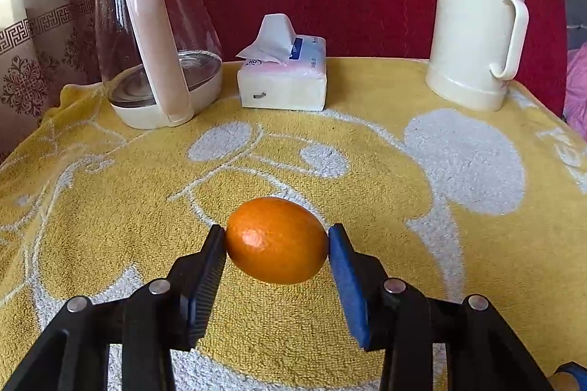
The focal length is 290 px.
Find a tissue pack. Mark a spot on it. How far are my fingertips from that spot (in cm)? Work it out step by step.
Where the fingertips would meet: pixel (276, 232), depth: about 13.1 cm
Tissue pack: pixel (284, 73), depth: about 28.5 cm
Ahead = object depth - fingertip depth = 28.5 - 13.1 = 15.4 cm
Right of the fingertips: about 0.8 cm
Down from the fingertips: about -12.0 cm
Distance = sqrt(ahead^2 + right^2 + down^2) = sqrt(15.4^2 + 0.8^2 + (-12.0)^2) = 19.5 cm
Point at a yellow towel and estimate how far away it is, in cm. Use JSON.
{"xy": [91, 223], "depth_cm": 19.0}
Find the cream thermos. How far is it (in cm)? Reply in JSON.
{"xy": [476, 17], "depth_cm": 24.4}
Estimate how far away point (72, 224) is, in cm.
18.6
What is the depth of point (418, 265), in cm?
15.5
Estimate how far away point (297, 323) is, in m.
0.14
